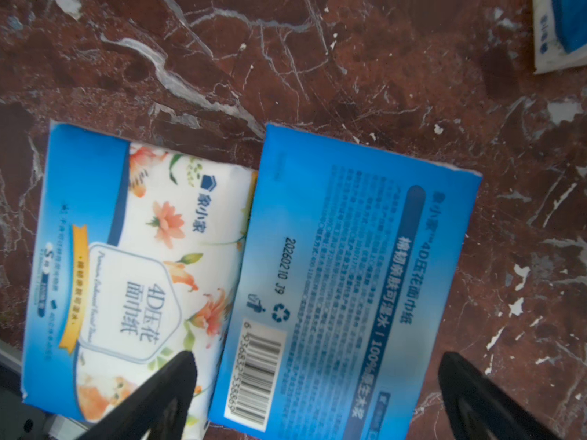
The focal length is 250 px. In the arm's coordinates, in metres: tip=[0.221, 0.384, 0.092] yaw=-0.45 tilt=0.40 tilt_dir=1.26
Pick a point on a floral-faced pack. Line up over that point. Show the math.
Floral-faced pack: pixel (135, 267)
Spot straight below the gripper: (318, 350)
Error right in the image ≈ -0.076 m
Error up in the image ≈ 0.032 m
Image right, in the arm's axes = (cos(yaw), sin(yaw)) = (cos(-0.45), sin(-0.45)) = (0.900, -0.435)
Image up, in the arm's axes = (-sin(yaw), cos(yaw)) = (0.435, 0.900)
Move = error right · image right + error up · image up = -0.076 · (0.900, -0.435) + 0.032 · (0.435, 0.900) = (-0.054, 0.062) m
Goal = tip + move = (0.221, 0.384) + (-0.054, 0.062) = (0.167, 0.446) m
Length of the move = √((-0.054)² + 0.062²) = 0.082 m
Lined up before moving (within 0.02 m)? 0.082 ≥ 0.02, so no
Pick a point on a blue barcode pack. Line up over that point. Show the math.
Blue barcode pack: pixel (352, 274)
Spot straight below the gripper: (318, 350)
Error right in the image ≈ 0.014 m
Error up in the image ≈ 0.031 m
Image right, in the arm's axes = (cos(yaw), sin(yaw)) = (cos(-0.45), sin(-0.45)) = (0.900, -0.435)
Image up, in the arm's axes = (-sin(yaw), cos(yaw)) = (0.435, 0.900)
Move = error right · image right + error up · image up = 0.014 · (0.900, -0.435) + 0.031 · (0.435, 0.900) = (0.026, 0.022) m
Goal = tip + move = (0.221, 0.384) + (0.026, 0.022) = (0.247, 0.406) m
Length of the move = √(0.026² + 0.022²) = 0.034 m
Lined up before moving (within 0.02 m)? 0.034 ≥ 0.02, so no
